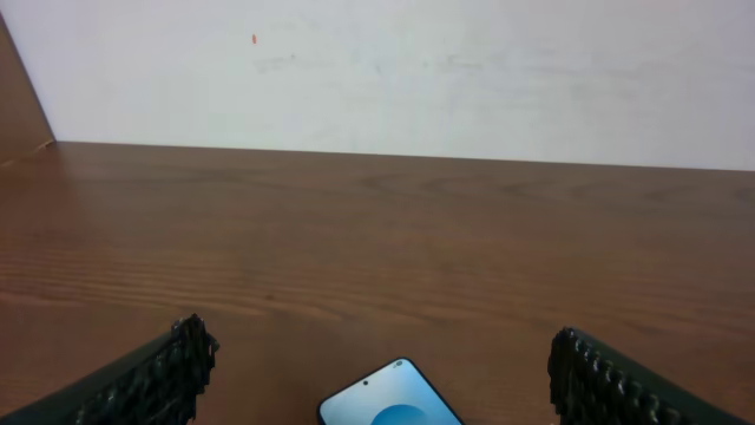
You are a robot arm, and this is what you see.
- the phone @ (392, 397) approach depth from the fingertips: 0.10 m
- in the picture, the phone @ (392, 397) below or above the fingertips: below
